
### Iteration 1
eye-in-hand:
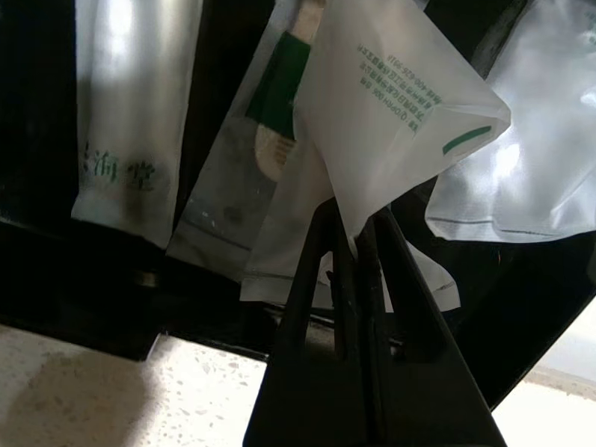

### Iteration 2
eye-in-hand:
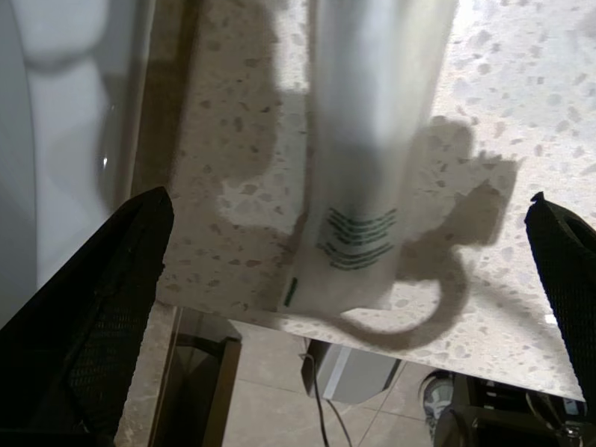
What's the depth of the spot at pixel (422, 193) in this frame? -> 14.4 cm
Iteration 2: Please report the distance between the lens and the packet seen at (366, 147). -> 12.1 cm
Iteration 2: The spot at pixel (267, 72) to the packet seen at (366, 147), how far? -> 3.3 cm
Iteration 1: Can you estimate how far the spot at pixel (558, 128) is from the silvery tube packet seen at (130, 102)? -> 12.0 cm
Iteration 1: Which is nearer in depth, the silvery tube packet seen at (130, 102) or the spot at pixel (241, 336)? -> the silvery tube packet seen at (130, 102)
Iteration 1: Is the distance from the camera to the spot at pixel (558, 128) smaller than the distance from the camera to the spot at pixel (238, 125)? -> yes
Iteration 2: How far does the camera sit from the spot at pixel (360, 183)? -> 12.5 cm
